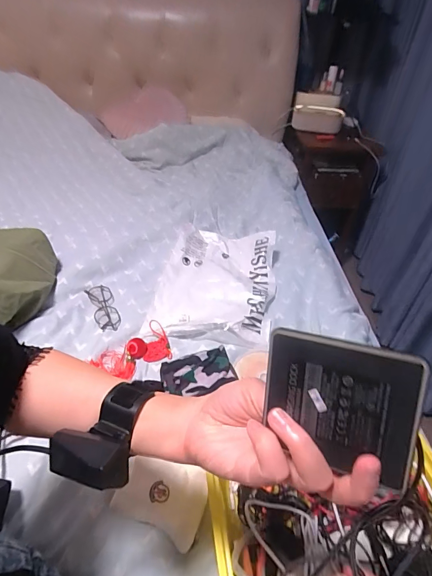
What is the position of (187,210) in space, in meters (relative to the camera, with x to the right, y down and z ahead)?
(-0.093, -0.252, 1.136)

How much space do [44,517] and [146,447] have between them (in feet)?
1.088

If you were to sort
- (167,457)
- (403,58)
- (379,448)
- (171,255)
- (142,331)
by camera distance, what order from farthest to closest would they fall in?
(403,58)
(171,255)
(142,331)
(167,457)
(379,448)

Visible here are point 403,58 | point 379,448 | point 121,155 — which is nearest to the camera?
point 379,448

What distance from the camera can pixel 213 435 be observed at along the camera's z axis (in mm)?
255

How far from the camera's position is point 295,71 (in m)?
1.719

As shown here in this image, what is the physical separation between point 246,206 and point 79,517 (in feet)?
3.229

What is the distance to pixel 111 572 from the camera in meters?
0.443

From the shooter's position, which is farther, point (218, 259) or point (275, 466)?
point (218, 259)

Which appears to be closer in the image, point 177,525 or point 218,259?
point 177,525

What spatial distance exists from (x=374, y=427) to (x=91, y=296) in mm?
718

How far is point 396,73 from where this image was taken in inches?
61.75

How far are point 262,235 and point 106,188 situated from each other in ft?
2.157

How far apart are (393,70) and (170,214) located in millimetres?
1290

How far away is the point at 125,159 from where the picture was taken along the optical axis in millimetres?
1359

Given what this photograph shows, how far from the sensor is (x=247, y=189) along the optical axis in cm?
125.3

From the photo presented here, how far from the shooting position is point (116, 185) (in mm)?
1274

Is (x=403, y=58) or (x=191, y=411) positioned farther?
(x=403, y=58)

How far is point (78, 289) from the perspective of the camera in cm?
81.4

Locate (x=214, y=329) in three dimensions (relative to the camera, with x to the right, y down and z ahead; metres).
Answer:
(-0.003, 0.086, 0.719)

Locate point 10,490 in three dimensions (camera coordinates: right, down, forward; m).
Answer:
(-0.290, 0.285, 0.494)

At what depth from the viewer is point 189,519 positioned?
46.7 centimetres

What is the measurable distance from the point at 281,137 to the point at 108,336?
1.517m
